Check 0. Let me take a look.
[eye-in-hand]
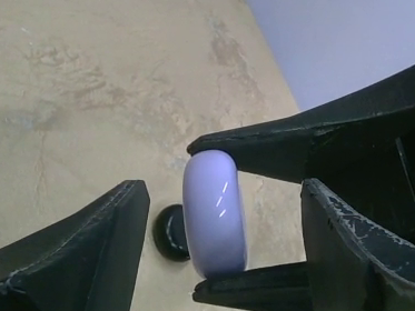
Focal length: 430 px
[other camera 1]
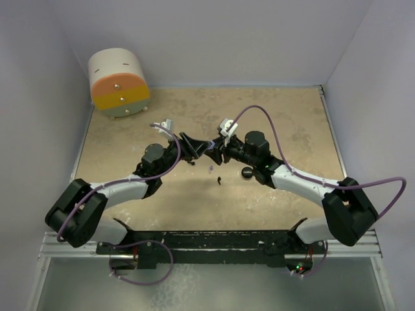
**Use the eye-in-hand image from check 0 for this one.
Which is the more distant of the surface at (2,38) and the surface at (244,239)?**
The surface at (2,38)

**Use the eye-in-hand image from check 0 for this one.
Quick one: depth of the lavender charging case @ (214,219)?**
0.144 m

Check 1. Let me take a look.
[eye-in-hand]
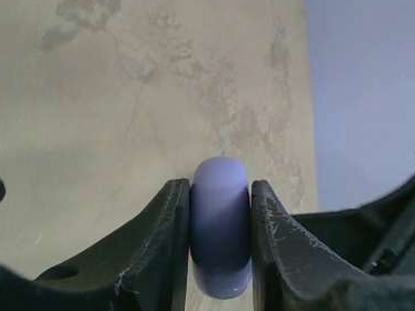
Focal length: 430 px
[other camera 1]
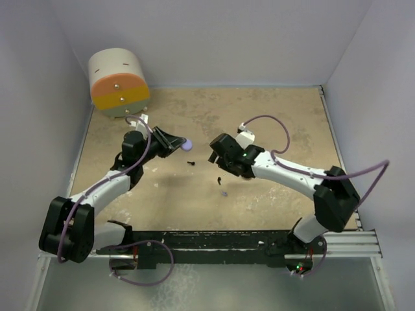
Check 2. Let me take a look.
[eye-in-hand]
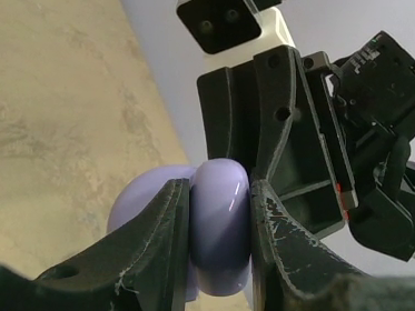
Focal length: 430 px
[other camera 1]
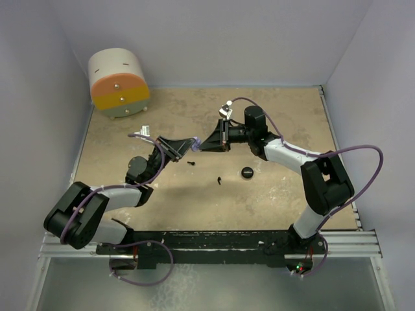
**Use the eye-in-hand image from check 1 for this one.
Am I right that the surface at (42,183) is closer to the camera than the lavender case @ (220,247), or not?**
No

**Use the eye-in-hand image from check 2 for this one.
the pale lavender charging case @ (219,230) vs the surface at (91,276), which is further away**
The pale lavender charging case @ (219,230)

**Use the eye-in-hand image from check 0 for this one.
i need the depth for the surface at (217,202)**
0.145 m

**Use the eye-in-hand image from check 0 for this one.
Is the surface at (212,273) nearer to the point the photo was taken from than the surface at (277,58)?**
Yes

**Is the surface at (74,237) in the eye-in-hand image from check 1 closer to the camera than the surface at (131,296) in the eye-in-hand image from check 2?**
No

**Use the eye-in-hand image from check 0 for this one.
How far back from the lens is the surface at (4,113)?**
0.314 m

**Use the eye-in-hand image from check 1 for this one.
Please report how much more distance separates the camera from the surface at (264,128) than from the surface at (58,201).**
0.292 m

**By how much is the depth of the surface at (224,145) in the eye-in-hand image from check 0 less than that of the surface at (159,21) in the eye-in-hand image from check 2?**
0.676 m

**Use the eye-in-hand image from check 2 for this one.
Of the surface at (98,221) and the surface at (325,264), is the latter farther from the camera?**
No

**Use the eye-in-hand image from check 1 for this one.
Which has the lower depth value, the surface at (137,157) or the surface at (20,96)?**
The surface at (20,96)

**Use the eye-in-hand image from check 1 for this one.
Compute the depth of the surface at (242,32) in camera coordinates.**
0.546 m

